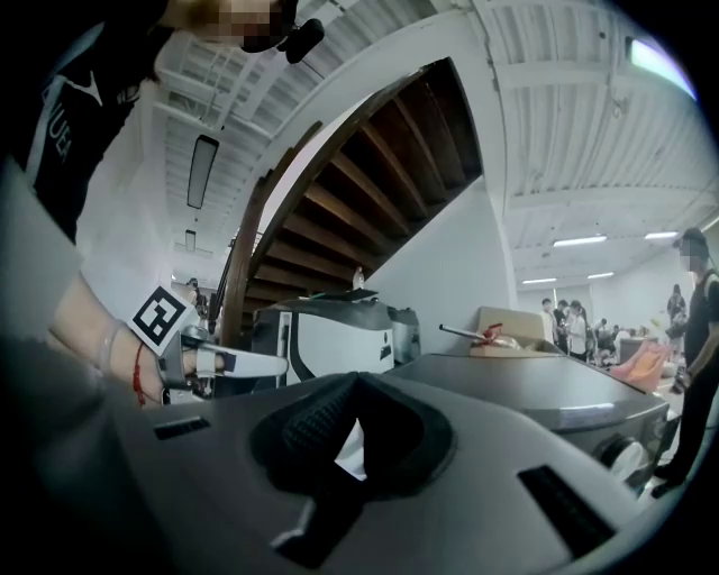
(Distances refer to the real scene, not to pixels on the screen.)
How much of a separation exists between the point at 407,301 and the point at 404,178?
1203 mm

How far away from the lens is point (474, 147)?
1.155m

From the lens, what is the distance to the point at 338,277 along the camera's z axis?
189.8 cm

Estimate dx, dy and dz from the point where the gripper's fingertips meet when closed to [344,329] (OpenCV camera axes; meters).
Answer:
(-0.051, 0.092, 0.488)

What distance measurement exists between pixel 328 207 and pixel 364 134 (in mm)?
553

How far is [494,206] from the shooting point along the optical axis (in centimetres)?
149.1

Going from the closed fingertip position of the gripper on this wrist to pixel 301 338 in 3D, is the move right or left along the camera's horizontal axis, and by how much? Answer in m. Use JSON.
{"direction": "left", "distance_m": 0.219}

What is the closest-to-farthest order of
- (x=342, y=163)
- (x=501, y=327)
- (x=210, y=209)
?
(x=501, y=327) → (x=342, y=163) → (x=210, y=209)

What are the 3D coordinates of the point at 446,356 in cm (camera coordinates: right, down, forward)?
(36.9, 29.0, 65.7)

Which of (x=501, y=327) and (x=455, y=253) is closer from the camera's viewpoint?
(x=501, y=327)

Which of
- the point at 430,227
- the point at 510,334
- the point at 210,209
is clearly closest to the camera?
the point at 510,334

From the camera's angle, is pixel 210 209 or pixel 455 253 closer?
pixel 455 253

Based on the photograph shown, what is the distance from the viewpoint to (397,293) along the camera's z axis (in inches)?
73.47

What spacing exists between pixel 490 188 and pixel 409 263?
1.262 meters

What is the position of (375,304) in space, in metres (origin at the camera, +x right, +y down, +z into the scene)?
(0.066, 0.069, 0.730)

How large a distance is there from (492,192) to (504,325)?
146.0 cm

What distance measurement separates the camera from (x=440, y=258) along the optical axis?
5.393ft

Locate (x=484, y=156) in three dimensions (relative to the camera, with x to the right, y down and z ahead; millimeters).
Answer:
(1104, -1181, 1079)

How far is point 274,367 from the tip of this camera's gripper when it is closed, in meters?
0.119

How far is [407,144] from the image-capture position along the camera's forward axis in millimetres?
1023

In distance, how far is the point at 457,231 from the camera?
1.573 metres

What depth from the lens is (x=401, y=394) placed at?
0.080 metres

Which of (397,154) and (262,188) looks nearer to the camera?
(397,154)

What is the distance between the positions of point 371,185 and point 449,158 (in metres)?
0.817

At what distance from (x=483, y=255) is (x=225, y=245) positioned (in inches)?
173.31

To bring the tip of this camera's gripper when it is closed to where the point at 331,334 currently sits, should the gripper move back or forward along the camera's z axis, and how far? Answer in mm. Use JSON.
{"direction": "forward", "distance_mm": 487}

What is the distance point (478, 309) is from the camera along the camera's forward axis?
1395mm
